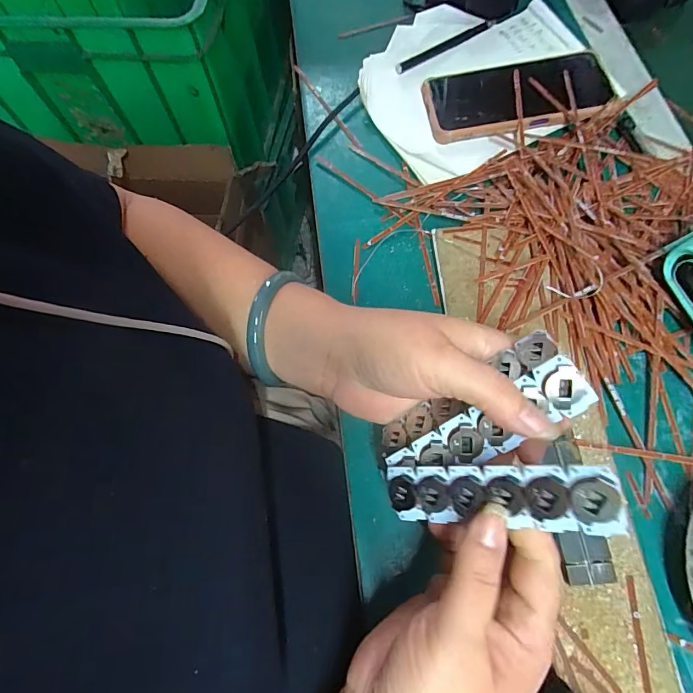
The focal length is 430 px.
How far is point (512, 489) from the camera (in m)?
0.200
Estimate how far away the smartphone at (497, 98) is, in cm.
39.8
